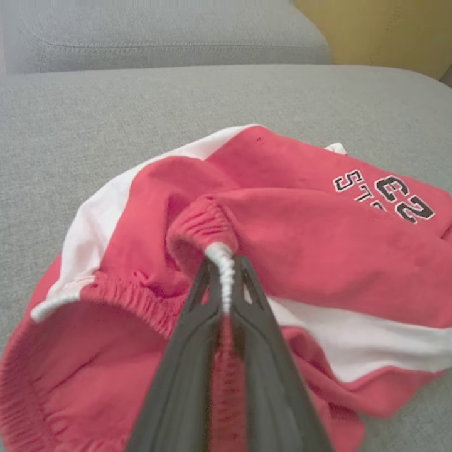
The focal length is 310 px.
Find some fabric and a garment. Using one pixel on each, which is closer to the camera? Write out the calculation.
Fabric: at (67, 35), depth ≈ 39.5 cm
Garment: at (383, 267), depth ≈ 13.6 cm
Compare the depths: 13.6 < 39.5
Closer: garment
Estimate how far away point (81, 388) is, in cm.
12.3
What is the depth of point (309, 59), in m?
0.564
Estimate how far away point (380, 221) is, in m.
0.144
